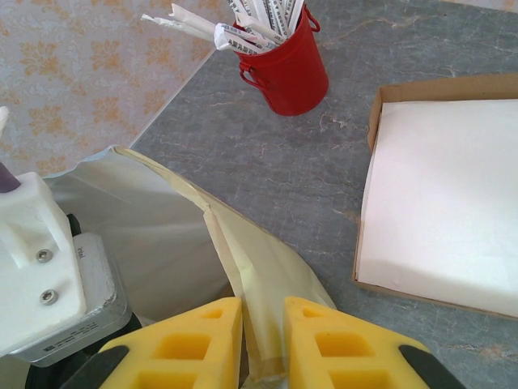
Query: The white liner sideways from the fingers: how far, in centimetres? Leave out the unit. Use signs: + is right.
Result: 17
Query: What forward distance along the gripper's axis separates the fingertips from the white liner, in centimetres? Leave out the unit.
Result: 19
